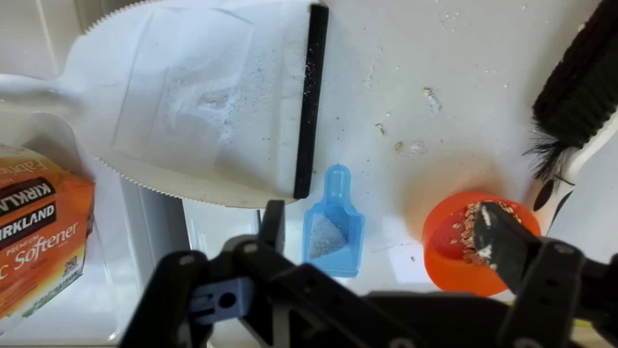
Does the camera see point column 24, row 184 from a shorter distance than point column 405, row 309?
no

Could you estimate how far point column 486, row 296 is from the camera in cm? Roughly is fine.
37cm, roughly.

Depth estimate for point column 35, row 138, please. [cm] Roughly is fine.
The depth is 38cm.

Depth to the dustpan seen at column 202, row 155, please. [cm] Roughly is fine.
It's roughly 37cm from the lens.

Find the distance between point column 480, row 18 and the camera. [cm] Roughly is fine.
It's roughly 34cm from the lens.

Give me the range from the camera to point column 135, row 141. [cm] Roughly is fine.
Close to 34cm.

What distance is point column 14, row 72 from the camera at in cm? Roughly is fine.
About 36cm.

